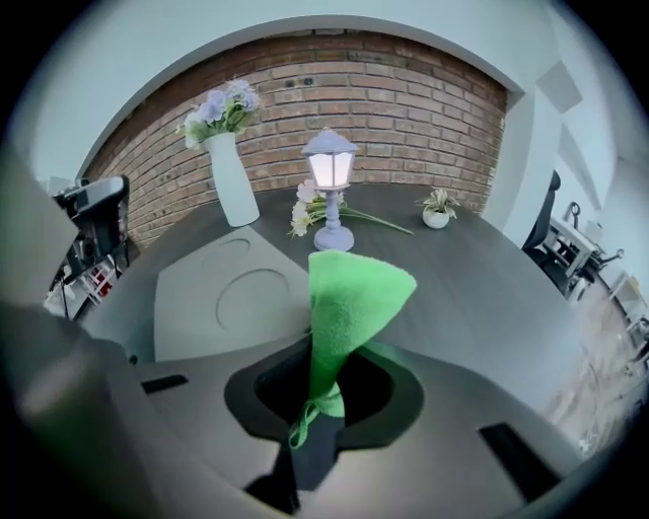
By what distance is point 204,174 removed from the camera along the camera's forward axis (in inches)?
22.57

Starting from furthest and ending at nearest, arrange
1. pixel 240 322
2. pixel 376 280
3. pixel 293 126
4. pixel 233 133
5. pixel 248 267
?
pixel 293 126, pixel 233 133, pixel 248 267, pixel 240 322, pixel 376 280

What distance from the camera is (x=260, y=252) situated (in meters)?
0.20

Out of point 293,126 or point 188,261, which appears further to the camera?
point 293,126

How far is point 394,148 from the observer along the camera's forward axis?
0.55m

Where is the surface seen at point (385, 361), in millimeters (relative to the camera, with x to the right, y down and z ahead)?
(29, 50, 65)

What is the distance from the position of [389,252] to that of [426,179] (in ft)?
2.15

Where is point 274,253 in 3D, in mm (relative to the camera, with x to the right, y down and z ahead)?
(-68, -9, 192)

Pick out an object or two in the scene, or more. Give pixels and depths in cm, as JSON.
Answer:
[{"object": "cloth", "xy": [351, 299], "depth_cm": 8.7}, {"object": "box", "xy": [219, 295], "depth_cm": 14.4}]

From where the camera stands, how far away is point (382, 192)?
540 mm

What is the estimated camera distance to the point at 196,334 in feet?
0.35

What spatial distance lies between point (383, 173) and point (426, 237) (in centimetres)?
48.3

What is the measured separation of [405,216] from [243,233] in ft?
1.25

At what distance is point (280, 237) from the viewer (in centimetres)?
32.3

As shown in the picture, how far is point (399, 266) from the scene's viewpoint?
0.770 feet

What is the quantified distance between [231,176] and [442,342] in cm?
50.1

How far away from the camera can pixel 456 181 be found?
2.030ft

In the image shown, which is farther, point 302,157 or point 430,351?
point 302,157
